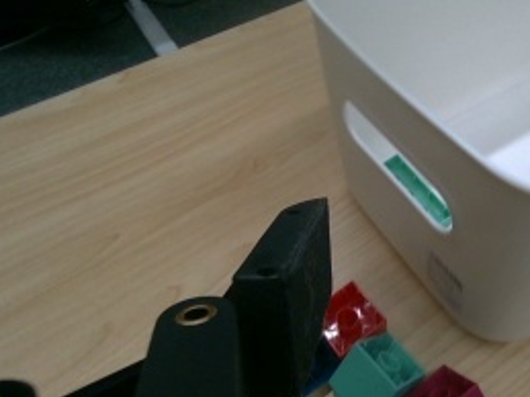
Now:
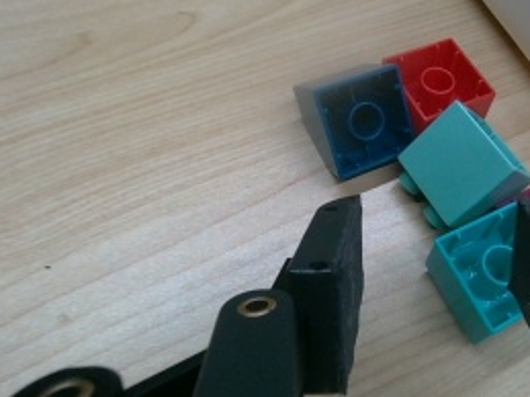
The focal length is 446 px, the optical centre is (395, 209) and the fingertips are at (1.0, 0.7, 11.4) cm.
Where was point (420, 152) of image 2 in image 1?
[340, 379]
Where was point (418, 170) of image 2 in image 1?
[342, 389]
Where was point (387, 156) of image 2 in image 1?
[321, 381]
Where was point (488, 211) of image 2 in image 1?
out of view
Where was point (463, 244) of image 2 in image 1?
out of view
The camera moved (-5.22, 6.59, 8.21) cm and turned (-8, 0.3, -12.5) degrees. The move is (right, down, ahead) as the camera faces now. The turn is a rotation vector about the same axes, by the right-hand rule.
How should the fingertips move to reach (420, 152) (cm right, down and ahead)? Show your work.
In image 1: (340, 379)
Lens distortion: small
With the camera's turn undone = (340, 379) rotated by (8, -0.3, 12.5) degrees = (312, 296)
Parallax in y = 296 − 152 = 144 px
Pixels from centre = 296 − 209 = 87 px
Depth = (focal length × move down − pixels from centre × move ahead) ÷ parallax = (446 × 6.59 − 87 × 8.21) ÷ 144 = (2939.14 − 714.27) ÷ 144 = 2224.87 ÷ 144 = 15.5 cm
Right of the camera = (x − centre x) × depth ÷ focal length = (420 − 395) × 15.5 ÷ 446 = 0.9 cm
Down from the camera = (y − centre y) × depth ÷ focal length = (152 − 209) × 15.5 ÷ 446 = -2.0 cm
From the fingertips = (right, down, depth) − fingertips = (0.9, -2.0, 15.5) − (1.0, 0.7, 11.4) = (-0.1, -2.7, 4.1) cm
Between the fingers? no
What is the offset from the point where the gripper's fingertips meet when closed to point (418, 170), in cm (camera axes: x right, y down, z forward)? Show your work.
In image 1: (342, 389)
Lens distortion: small
With the camera's turn undone = (342, 389) rotated by (8, -0.3, 12.5) degrees = (312, 306)
Parallax in y = 306 − 170 = 136 px
Pixels from centre = 306 − 209 = 97 px
Depth = (focal length × move down − pixels from centre × move ahead) ÷ parallax = (446 × 6.59 − 97 × 8.21) ÷ 136 = (2939.14 − 796.37) ÷ 136 = 2142.77 ÷ 136 = 15.8 cm
Right of the camera = (x − centre x) × depth ÷ focal length = (418 − 395) × 15.8 ÷ 446 = 0.8 cm
Down from the camera = (y − centre y) × depth ÷ focal length = (170 − 209) × 15.8 ÷ 446 = -1.4 cm
From the fingertips = (right, down, depth) − fingertips = (0.8, -1.4, 15.8) − (1.0, 0.7, 11.4) = (-0.2, -2.1, 4.4) cm
Between the fingers? no
